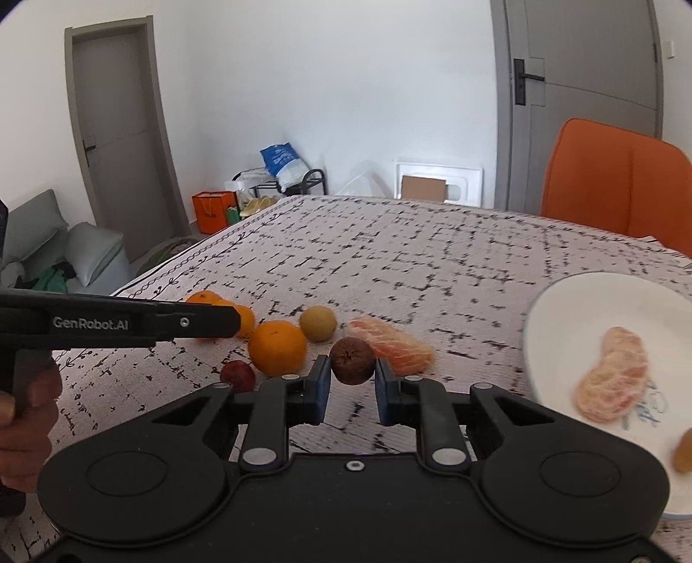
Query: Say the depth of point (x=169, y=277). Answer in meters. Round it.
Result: 0.34 m.
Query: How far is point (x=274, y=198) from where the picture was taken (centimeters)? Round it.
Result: 192 cm.
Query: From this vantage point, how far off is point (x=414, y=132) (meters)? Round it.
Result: 1.52 m.
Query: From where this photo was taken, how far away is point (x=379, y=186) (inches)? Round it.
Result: 66 in.
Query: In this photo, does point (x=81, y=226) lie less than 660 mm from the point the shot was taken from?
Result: No.
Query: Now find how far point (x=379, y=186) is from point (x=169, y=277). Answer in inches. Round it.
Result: 58 in.
